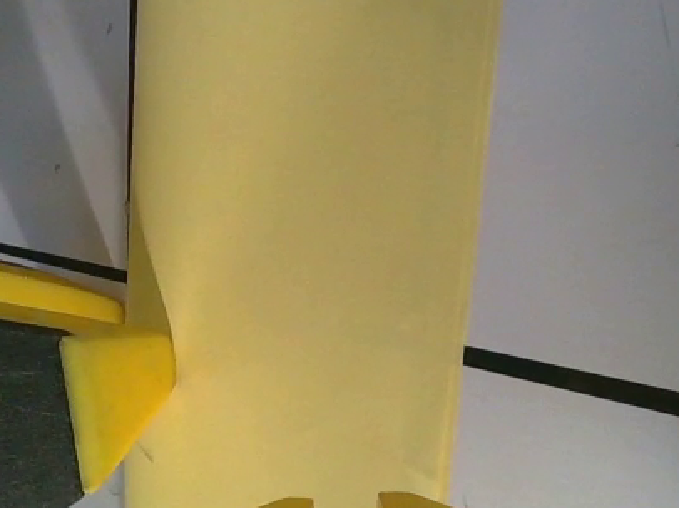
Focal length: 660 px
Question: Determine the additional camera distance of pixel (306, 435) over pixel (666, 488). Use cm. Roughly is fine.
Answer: 5

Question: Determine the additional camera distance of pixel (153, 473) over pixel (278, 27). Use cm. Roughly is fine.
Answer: 3

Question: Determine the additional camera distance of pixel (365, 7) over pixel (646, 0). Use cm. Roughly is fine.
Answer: 3

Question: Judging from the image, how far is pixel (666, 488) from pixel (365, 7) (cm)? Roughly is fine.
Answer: 11

